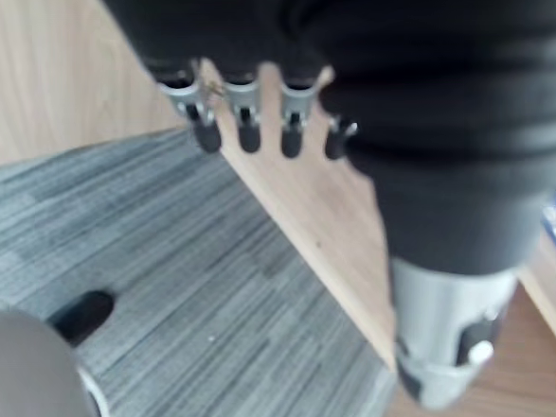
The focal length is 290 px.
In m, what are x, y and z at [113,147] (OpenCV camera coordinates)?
(-0.341, -0.126, 0.613)

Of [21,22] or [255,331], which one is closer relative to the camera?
[21,22]

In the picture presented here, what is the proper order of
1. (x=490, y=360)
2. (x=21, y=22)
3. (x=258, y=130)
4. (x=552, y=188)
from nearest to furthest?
1. (x=552, y=188)
2. (x=258, y=130)
3. (x=21, y=22)
4. (x=490, y=360)

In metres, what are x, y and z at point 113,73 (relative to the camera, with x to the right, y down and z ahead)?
(-0.223, -0.184, 0.402)

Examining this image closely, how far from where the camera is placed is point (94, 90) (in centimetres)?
41.6

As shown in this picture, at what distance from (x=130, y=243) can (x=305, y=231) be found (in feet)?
1.263

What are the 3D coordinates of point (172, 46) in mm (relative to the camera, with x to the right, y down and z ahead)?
(-25, -39, 70)

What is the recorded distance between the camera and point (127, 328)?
53.7 centimetres

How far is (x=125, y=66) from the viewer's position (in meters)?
0.401

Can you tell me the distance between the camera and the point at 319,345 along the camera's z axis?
0.707 meters

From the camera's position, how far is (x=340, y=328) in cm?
74.9

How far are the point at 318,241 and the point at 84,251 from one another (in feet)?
1.615

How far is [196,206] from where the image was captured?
2.167 feet

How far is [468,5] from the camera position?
0.034 metres

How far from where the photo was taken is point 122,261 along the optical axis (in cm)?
56.3

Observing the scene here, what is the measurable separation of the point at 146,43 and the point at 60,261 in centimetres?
58.7

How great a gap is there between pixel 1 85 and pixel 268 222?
0.523 meters

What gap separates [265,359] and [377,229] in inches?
18.18

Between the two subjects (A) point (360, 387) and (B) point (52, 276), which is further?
(A) point (360, 387)

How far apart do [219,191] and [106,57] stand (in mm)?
364

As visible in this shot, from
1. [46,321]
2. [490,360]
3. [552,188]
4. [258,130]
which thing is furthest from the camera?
[490,360]

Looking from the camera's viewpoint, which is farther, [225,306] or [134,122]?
[225,306]

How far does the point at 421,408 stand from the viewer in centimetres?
63.1
